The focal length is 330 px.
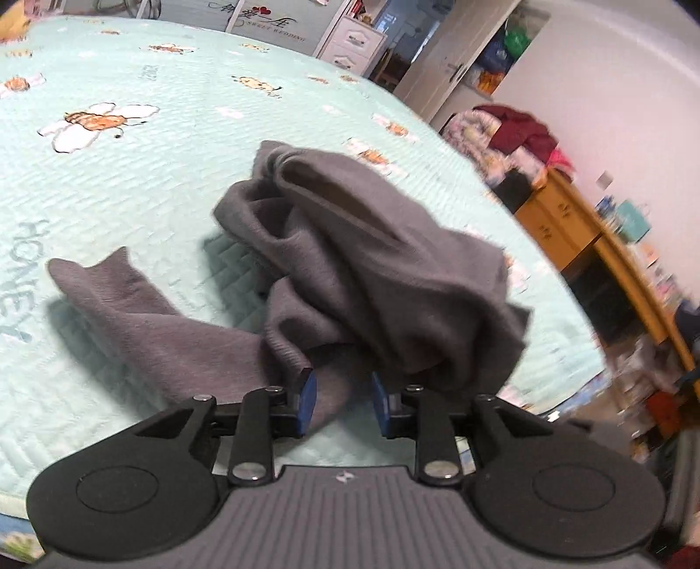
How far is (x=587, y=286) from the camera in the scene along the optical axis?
130.6 centimetres

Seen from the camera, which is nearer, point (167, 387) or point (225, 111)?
point (167, 387)

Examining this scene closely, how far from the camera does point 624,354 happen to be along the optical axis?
1.063 metres

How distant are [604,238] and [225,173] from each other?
1.461 m

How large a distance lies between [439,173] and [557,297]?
1.429 feet

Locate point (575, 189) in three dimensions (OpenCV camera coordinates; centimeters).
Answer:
(108.6, -50.8, 121.2)

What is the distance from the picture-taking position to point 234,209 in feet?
0.681

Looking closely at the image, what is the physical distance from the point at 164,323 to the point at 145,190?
0.185m

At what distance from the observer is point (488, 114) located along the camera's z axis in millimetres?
1509

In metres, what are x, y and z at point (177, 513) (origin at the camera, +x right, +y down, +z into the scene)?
(-0.034, 0.043, 0.048)

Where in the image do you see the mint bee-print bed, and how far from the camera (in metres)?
(131, 184), 0.263 metres

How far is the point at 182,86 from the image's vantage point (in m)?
0.462

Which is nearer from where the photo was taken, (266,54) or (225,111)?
(225,111)

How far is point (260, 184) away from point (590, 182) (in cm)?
212.8

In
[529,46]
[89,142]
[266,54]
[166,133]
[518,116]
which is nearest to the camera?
[89,142]

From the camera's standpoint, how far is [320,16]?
1629 millimetres

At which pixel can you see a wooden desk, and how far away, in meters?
[582,237], 1.168 meters

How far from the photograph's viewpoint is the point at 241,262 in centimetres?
27.2

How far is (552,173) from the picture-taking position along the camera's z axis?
128.1 cm

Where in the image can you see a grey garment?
[350, 263]
